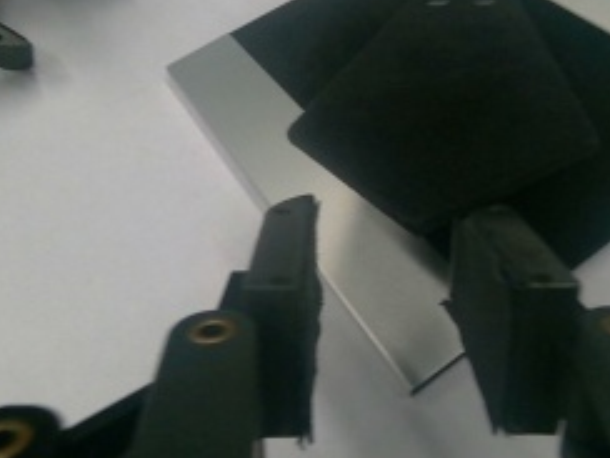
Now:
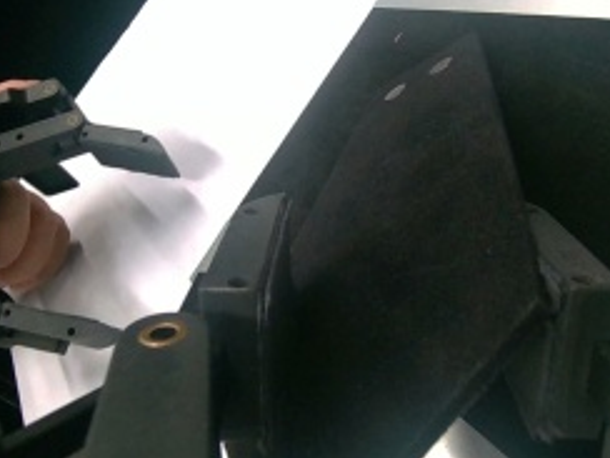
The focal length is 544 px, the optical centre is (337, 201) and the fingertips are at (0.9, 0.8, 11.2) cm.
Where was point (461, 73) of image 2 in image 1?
[506, 15]
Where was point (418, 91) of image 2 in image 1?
[462, 10]
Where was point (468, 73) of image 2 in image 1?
[514, 18]
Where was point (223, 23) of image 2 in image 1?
out of view
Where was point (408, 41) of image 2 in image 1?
out of view
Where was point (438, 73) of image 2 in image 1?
[481, 6]
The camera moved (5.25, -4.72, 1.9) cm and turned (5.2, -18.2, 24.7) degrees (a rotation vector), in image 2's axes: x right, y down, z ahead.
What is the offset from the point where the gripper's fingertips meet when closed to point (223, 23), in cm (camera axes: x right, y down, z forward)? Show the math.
In image 1: out of view, so can't triangulate
Depth by eye ≈ 32.7 cm
Right of the camera = (x - centre x) × depth / focal length = (223 - 337) × 32.7 / 544 = -6.9 cm
Down from the camera = (y - centre y) × depth / focal length = (23 - 201) × 32.7 / 544 = -10.7 cm
Offset = (right, down, depth) - fingertips = (-6.9, -10.7, 32.7) - (0.9, 0.8, 11.2) = (-7.8, -11.5, 21.5) cm
If I closed now, would that point be between the fingertips? no
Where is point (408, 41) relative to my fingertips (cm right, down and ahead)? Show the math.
In image 1: out of view, so can't triangulate
Depth by eye ≈ 19.1 cm
Right of the camera = (x - centre x) × depth / focal length = (408 - 337) × 19.1 / 544 = 2.5 cm
Down from the camera = (y - centre y) × depth / focal length = (41 - 201) × 19.1 / 544 = -5.6 cm
Offset = (right, down, depth) - fingertips = (2.5, -5.6, 19.1) - (0.9, 0.8, 11.2) = (1.6, -6.4, 7.9) cm
If I closed now, would that point be between the fingertips? no
